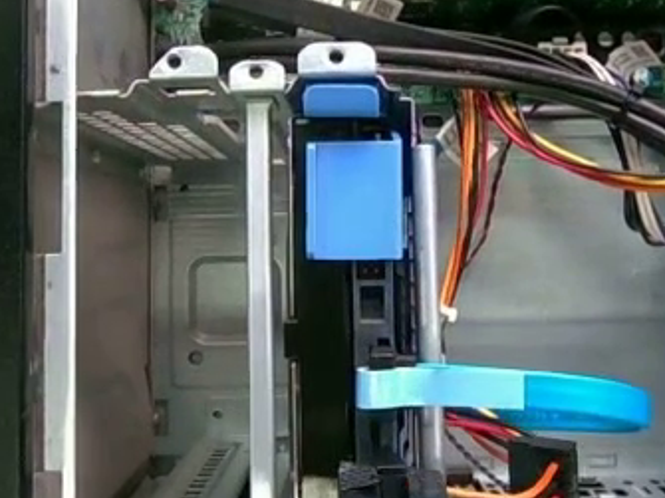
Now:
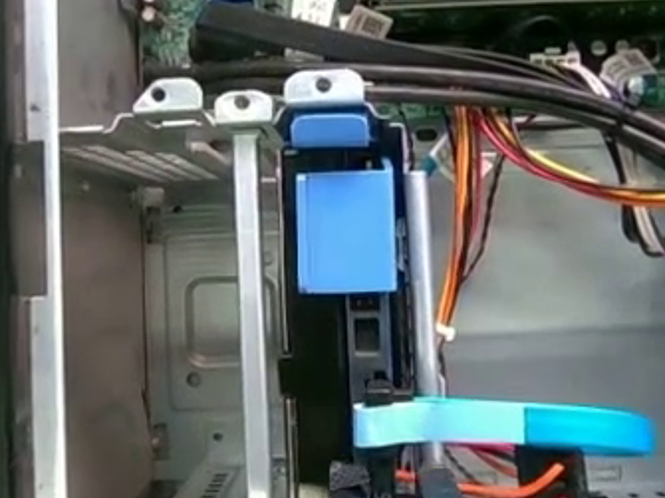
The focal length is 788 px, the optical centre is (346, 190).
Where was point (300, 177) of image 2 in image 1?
[311, 146]
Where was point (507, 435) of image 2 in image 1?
[507, 401]
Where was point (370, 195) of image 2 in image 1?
[378, 165]
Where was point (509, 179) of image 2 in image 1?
[514, 167]
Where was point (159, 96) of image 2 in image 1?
[175, 63]
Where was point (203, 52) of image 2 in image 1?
[215, 31]
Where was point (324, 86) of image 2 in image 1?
[336, 57]
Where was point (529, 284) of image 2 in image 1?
[530, 272]
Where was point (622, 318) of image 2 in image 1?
[622, 308]
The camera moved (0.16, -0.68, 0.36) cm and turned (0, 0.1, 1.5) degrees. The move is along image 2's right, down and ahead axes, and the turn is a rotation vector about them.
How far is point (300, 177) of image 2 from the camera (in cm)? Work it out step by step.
In image 1: (311, 146)
Lens distortion: small
With the camera's turn undone = (311, 146) rotated by (0, -0.1, -1.5) degrees = (308, 147)
Shift in y = 147 − 177 = -30 px
Pixels from centre = 147 − 190 = -43 px
Depth = (focal length × move down − pixels from centre × move ahead) ÷ shift = (788 × (-0.68) − (-43) × 0.36) ÷ (-30) = (-535.84 − (-15.48)) ÷ (-30) = -520.36 ÷ (-30) = 17.3 cm
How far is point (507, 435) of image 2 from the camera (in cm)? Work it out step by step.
In image 1: (507, 401)
Lens distortion: small
With the camera's turn undone = (507, 401) rotated by (0, -0.1, -1.5) degrees = (511, 397)
Shift in y = 397 − 435 = -38 px
Pixels from centre = 397 − 190 = 207 px
Depth = (focal length × move down − pixels from centre × move ahead) ÷ shift = (788 × (-0.68) − 207 × 0.36) ÷ (-38) = (-535.84 − 74.52) ÷ (-38) = -610.36 ÷ (-38) = 16.1 cm
